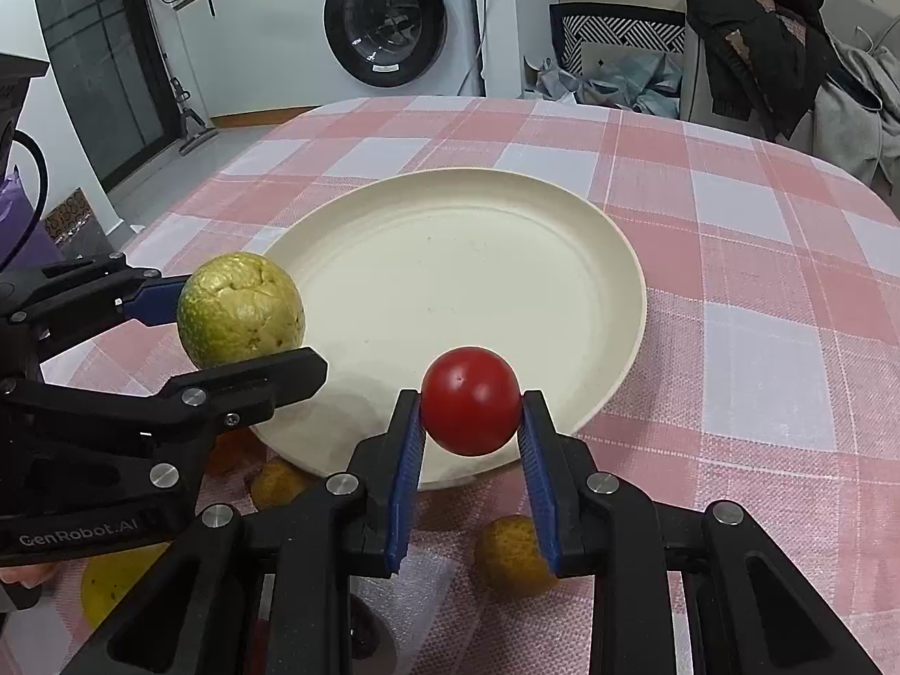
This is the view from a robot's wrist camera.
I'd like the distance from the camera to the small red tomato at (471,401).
Depth: 10.2cm.
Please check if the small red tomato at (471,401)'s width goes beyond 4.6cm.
no
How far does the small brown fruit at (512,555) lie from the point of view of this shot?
Depth: 10.3cm.
